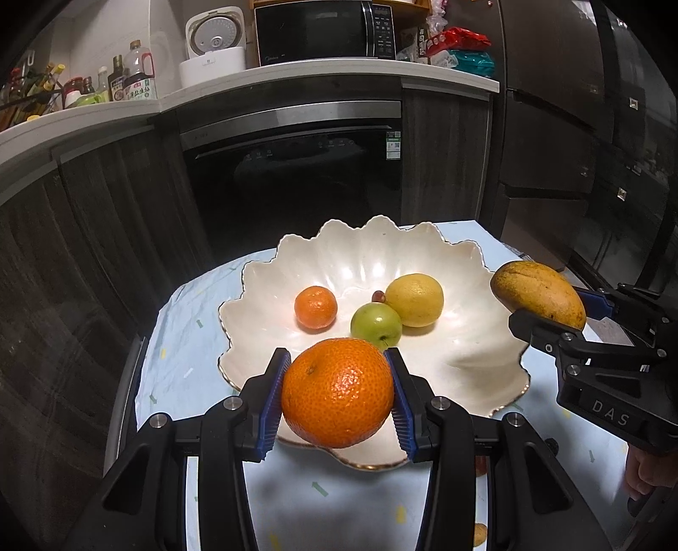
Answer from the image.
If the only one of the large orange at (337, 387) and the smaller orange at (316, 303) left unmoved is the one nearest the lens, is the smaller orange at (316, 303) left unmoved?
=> No.
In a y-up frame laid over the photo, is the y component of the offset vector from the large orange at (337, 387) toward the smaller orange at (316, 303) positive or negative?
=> Positive.
